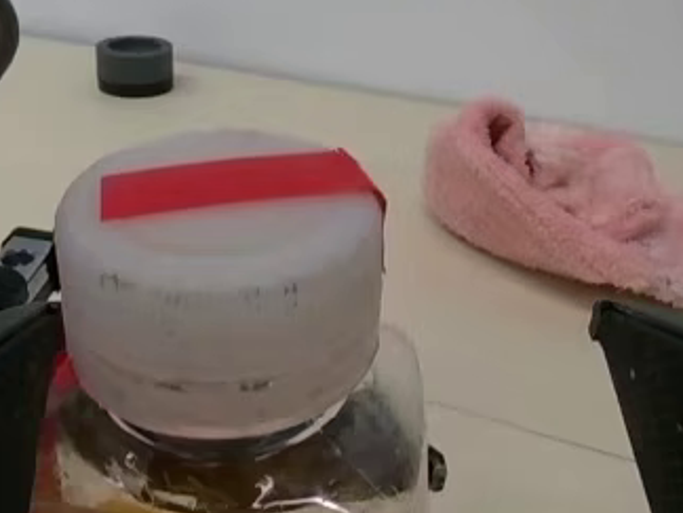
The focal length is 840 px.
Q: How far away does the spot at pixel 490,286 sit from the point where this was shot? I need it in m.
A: 0.439 meters.
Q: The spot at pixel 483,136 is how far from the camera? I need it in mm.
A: 433 millimeters.
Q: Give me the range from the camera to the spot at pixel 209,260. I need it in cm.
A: 8.8 centimeters.
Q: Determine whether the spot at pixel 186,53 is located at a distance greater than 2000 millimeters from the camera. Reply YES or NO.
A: NO.
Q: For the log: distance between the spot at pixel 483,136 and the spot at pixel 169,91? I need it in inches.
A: 12.3 inches.
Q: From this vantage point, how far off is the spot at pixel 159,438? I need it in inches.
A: 4.0 inches.
